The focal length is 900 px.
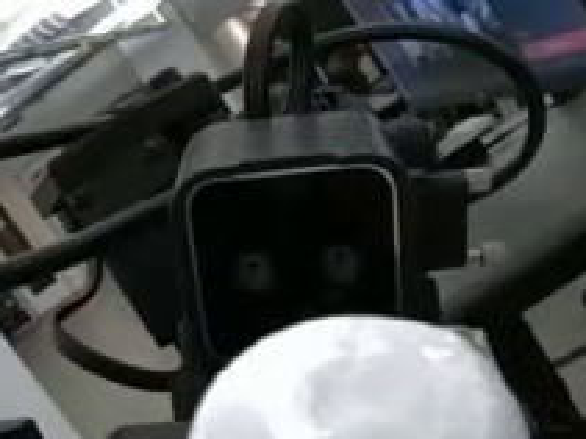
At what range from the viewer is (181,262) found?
20.1cm

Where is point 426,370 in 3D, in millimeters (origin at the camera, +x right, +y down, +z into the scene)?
(10, 12, 71)

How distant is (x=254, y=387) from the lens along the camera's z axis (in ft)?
0.235

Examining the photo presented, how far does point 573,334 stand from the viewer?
9.566 ft

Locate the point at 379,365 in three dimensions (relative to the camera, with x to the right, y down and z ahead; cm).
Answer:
(0.7, 1.2, 7.2)

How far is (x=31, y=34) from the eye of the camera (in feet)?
16.223

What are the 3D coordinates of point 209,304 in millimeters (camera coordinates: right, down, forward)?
(-19, 20, 204)

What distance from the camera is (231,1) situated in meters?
5.239

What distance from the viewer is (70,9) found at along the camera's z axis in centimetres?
498.0

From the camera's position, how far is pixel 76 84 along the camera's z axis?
16.648 ft

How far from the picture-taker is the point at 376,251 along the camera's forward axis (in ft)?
0.663

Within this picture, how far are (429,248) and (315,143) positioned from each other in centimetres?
3.5

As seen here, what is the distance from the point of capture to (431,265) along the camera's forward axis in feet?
0.683
